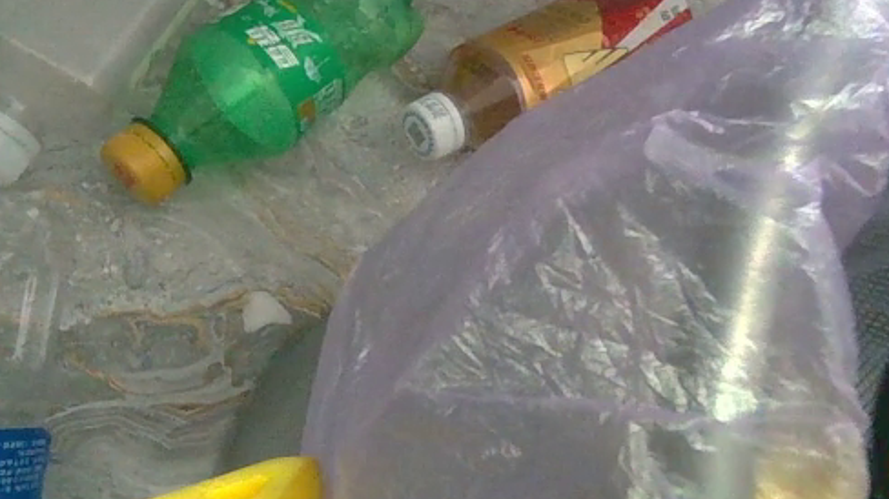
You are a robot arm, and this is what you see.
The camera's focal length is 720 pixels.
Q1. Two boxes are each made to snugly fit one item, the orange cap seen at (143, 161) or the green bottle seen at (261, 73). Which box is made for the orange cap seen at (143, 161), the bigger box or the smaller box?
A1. the smaller box

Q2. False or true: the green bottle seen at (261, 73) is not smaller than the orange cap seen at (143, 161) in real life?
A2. true

